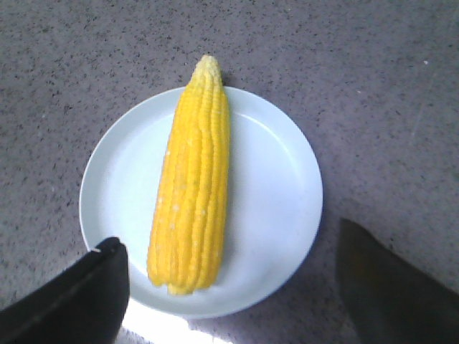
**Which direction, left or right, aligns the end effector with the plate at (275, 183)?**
right

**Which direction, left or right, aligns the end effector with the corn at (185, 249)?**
left

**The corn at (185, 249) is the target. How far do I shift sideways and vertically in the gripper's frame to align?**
left by 3.1 centimeters, down by 6.1 centimeters

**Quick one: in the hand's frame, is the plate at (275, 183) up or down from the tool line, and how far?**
down by 4.4 centimeters

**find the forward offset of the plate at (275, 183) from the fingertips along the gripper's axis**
approx. 16.3 centimeters

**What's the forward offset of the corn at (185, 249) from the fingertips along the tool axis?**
approx. 9.6 centimeters

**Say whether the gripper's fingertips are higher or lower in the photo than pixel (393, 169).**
lower

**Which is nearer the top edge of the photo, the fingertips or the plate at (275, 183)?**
the plate at (275, 183)

